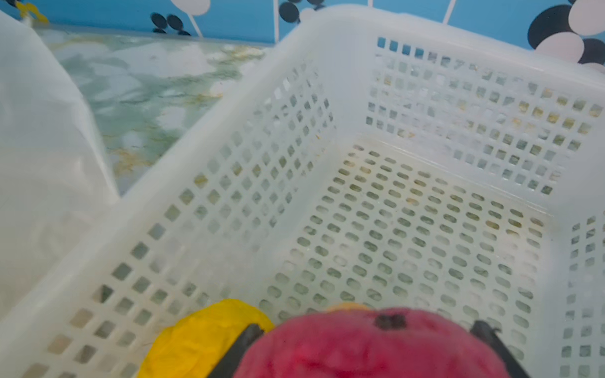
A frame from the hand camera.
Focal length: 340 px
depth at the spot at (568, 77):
19 cm.
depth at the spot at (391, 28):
23 cm.
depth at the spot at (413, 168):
28 cm.
